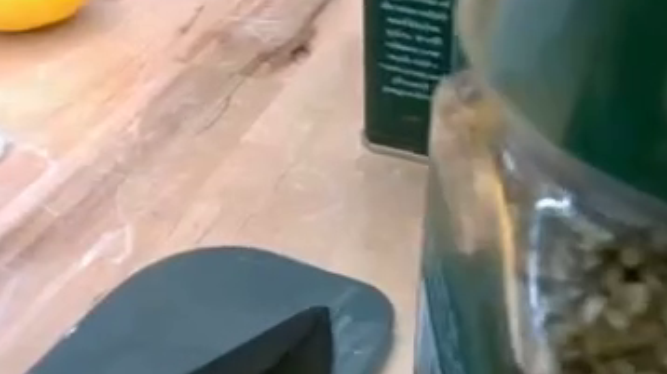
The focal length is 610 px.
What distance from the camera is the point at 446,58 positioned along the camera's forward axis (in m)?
0.16

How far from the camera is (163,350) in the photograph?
14.1 cm

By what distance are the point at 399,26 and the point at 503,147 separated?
106mm

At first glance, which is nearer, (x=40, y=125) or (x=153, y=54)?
(x=40, y=125)

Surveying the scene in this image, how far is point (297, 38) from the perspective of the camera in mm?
258

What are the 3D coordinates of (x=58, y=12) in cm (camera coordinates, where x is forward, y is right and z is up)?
(24.1, -9.7, 6.3)

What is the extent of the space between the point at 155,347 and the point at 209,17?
0.17m

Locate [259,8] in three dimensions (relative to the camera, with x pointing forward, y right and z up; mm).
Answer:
(278, -30, 78)

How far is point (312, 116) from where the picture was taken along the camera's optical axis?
0.22 meters

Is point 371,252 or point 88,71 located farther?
point 88,71

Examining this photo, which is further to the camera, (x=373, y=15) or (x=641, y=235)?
(x=373, y=15)

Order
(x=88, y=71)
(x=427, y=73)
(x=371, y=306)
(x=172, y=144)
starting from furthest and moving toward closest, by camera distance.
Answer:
(x=88, y=71)
(x=172, y=144)
(x=427, y=73)
(x=371, y=306)

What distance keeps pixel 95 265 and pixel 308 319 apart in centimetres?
9.4

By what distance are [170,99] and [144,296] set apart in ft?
0.31

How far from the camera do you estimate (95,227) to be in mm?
179

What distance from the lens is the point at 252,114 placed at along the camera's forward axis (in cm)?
22.0

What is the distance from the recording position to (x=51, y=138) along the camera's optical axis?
0.688 feet

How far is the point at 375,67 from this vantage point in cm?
17.2

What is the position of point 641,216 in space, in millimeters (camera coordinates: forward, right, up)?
(51, 28, -3)

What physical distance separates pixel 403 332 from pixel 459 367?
3.13 inches

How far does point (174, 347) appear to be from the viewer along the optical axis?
0.466 ft

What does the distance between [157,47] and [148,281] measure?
12.5 cm

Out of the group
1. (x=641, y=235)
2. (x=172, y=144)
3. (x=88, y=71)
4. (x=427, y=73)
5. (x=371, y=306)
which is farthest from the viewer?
(x=88, y=71)
